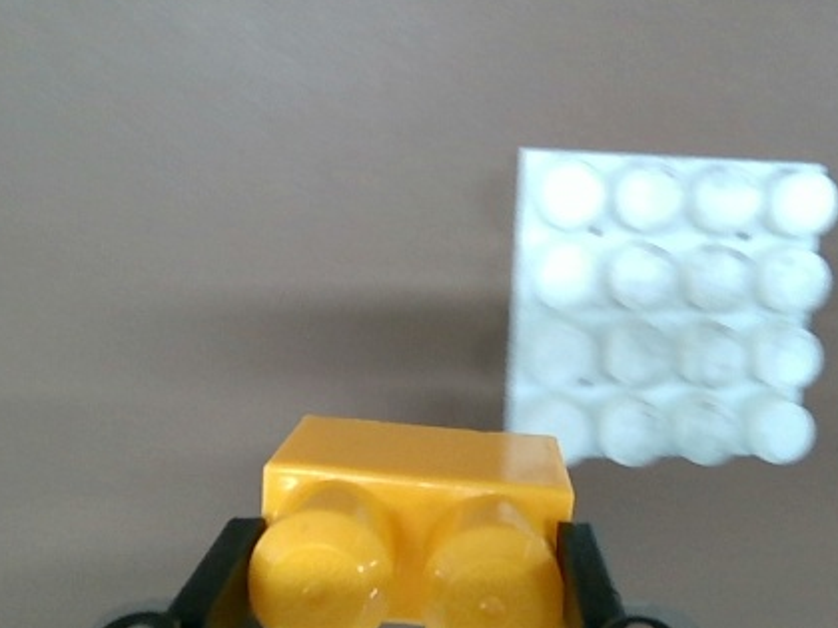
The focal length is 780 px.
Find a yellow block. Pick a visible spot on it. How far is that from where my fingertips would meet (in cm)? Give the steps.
Where the fingertips would meet: pixel (410, 559), depth ≈ 16.4 cm
Yellow block: pixel (398, 523), depth ≈ 14.9 cm
Forward = object depth - fingertip depth = 14.9 - 16.4 = -1.5 cm
Right of the fingertips ≈ -0.1 cm
Down from the fingertips ≈ -1.3 cm
Total distance = sqrt(forward^2 + right^2 + down^2) = sqrt((-1.5)^2 + (-0.1)^2 + (-1.3)^2) = 2.0 cm
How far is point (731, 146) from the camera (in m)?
0.32
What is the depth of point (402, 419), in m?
0.32
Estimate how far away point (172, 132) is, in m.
0.29
